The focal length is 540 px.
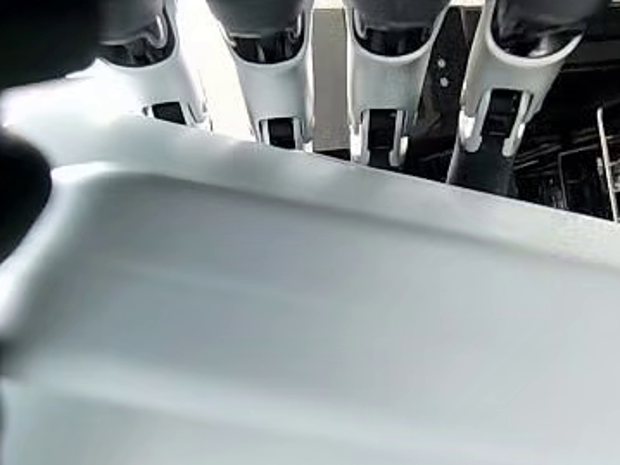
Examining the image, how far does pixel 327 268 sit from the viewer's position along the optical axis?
94 mm

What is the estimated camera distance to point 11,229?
63mm

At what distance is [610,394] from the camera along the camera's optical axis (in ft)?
0.318

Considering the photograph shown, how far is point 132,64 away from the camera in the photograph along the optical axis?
0.109 metres

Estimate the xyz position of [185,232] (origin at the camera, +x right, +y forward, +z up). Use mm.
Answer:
(-21, 91, 0)

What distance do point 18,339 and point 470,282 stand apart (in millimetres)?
75

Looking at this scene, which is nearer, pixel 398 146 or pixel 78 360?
pixel 78 360

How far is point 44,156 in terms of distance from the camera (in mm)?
64

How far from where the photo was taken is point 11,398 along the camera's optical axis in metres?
0.086

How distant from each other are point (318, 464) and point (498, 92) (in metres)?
0.082

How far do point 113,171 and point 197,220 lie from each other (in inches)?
0.66

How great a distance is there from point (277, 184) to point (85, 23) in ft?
0.148

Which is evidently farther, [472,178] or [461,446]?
[472,178]

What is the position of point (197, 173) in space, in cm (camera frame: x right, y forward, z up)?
(-2.0, 9.6, 1.0)

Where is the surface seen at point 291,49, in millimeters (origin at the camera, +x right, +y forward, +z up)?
(-4, 102, 35)

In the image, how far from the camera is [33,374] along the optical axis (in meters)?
0.083

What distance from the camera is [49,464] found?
88mm

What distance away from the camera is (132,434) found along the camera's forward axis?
0.287ft

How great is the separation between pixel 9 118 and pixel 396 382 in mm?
97

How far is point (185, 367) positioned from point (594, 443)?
6.9 centimetres

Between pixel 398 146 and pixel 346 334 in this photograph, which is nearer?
pixel 346 334
